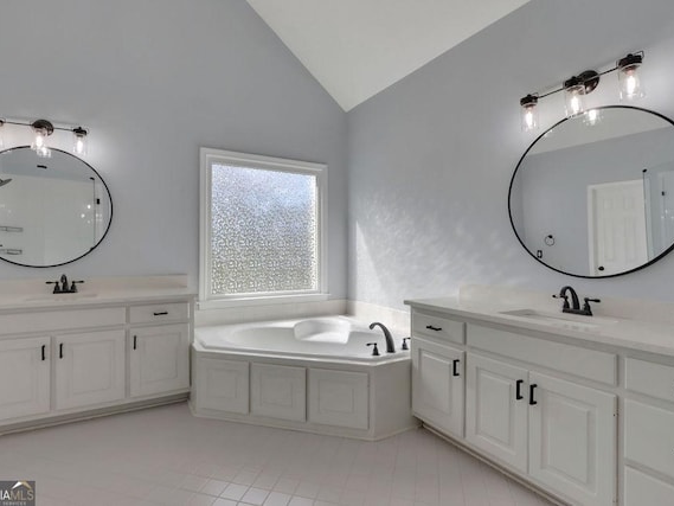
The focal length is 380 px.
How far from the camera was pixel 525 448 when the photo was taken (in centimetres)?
175

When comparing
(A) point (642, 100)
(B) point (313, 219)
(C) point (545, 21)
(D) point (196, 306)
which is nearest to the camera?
(A) point (642, 100)

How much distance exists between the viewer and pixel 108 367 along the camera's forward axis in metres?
2.57

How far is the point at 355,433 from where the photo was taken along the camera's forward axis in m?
2.32

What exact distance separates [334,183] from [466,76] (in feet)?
5.40

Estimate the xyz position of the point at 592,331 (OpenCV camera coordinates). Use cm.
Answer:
(103, 31, 152)

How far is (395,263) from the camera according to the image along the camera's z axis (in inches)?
133

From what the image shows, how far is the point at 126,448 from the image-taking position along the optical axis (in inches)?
86.6

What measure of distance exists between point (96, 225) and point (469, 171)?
2.84 meters

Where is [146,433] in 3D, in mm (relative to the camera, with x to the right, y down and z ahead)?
(-1203, 1134, 2394)

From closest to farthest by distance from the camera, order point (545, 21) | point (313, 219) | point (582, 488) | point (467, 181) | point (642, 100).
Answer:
point (582, 488), point (642, 100), point (545, 21), point (467, 181), point (313, 219)

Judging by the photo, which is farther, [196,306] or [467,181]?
[196,306]

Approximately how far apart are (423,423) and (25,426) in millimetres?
2536

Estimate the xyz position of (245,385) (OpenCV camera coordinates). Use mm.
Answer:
(-608, 883, 2528)

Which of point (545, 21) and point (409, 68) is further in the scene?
point (409, 68)

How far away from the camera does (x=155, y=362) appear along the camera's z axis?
2725 millimetres

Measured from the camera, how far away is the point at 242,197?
3.53 meters

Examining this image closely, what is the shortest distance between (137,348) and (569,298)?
277cm

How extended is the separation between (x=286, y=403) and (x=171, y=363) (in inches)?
37.8

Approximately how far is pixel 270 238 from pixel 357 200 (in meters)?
0.95

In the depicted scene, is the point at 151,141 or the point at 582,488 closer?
the point at 582,488

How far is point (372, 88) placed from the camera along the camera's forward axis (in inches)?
140

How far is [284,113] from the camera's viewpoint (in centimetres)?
368
